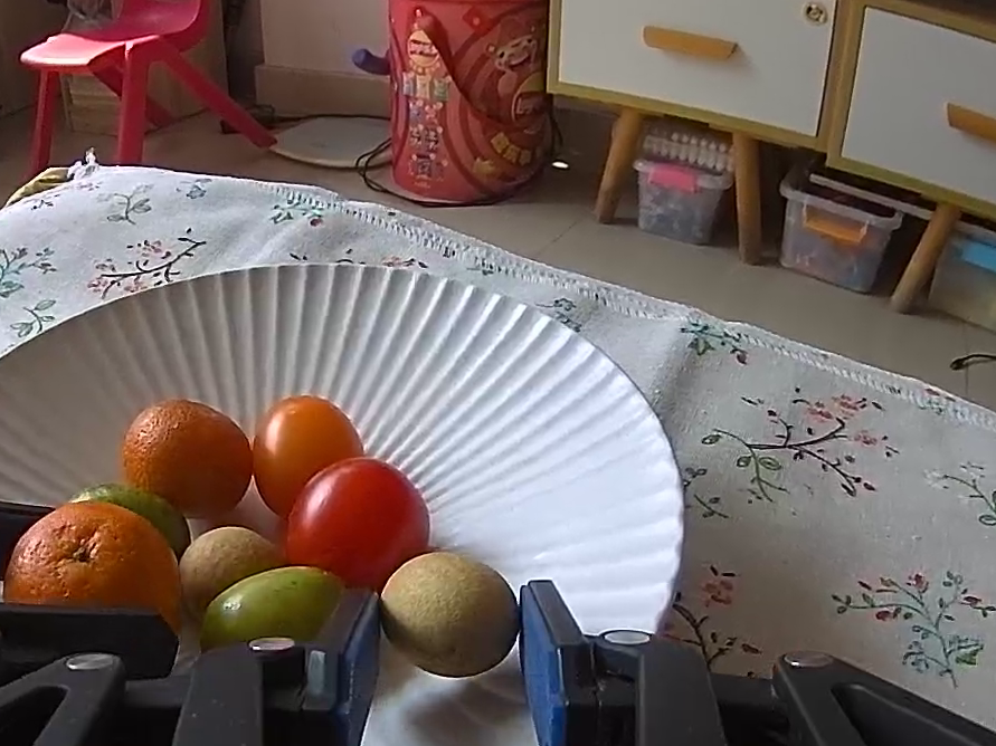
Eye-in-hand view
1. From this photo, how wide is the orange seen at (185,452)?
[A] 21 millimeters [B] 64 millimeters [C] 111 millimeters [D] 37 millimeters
[D]
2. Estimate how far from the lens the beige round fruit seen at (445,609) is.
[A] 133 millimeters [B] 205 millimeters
[A]
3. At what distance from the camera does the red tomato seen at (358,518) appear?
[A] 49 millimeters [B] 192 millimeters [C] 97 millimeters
[B]
